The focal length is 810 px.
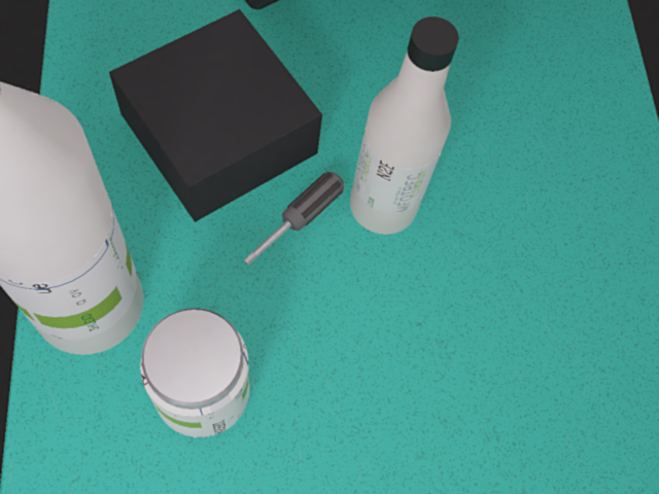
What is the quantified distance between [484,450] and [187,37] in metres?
0.420

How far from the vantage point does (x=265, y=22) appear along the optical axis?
78.3 cm

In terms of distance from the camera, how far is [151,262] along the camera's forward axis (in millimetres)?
673

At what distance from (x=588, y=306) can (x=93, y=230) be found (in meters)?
0.421

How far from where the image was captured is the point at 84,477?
1.970 feet

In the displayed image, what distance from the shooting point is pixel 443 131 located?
0.575m

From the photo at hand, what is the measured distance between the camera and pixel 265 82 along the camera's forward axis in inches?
26.63

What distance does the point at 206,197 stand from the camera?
66.4 centimetres

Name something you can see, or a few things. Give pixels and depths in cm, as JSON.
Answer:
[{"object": "jar", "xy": [196, 372], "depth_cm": 53.5}, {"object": "bottle", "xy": [406, 132], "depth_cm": 56.2}, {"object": "screwdriver", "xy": [304, 209], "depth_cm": 68.0}, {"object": "box", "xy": [217, 113], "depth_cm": 66.1}]

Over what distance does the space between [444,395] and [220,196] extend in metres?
0.247

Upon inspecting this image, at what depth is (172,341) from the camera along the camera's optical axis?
542 mm

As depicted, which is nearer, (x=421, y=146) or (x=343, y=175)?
(x=421, y=146)

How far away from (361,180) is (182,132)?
0.492 feet

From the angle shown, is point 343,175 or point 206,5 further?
point 206,5

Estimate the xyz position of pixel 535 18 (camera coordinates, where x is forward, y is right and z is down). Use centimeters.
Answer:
(81.2, 20.8, -23.1)

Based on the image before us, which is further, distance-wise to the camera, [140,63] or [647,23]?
[647,23]

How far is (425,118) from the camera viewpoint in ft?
1.818

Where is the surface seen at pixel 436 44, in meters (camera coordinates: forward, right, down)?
(0.500, 0.066, -0.125)
